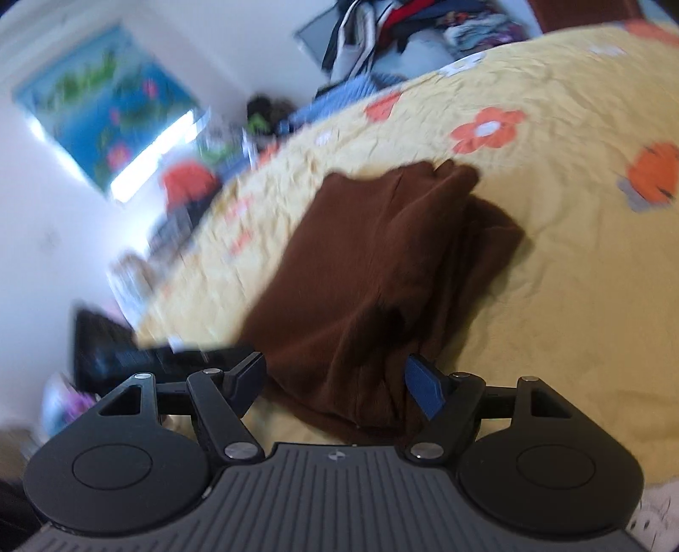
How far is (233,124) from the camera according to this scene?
8.471ft

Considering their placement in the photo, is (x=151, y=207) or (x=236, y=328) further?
(x=151, y=207)

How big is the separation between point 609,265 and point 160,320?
2.448 feet

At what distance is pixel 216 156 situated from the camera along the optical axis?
247.4cm

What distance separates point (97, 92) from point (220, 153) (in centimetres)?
137.1

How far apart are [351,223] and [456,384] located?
0.213 metres

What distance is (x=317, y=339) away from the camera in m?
0.220

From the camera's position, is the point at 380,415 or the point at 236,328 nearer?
the point at 380,415

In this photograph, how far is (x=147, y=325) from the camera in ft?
2.225

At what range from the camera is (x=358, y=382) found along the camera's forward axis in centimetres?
17.2

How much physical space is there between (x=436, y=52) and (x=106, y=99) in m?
2.618

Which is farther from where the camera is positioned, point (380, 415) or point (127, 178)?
point (127, 178)

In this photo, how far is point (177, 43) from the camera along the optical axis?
2.227 meters

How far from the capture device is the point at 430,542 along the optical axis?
0.111ft

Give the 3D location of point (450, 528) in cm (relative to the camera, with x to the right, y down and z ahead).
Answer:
(1.7, 3.7, 3.5)

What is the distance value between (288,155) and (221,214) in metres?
0.240

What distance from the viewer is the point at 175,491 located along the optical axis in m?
0.040

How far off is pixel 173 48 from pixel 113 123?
111.5 cm

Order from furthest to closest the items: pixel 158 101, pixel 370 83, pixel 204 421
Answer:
pixel 158 101
pixel 370 83
pixel 204 421

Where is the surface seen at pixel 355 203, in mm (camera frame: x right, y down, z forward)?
(18, -83, 307)

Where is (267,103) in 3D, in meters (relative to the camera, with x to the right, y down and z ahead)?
(-0.714, -1.870, 2.791)

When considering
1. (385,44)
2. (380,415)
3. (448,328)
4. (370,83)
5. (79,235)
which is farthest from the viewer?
(79,235)

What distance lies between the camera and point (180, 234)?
103.4 centimetres
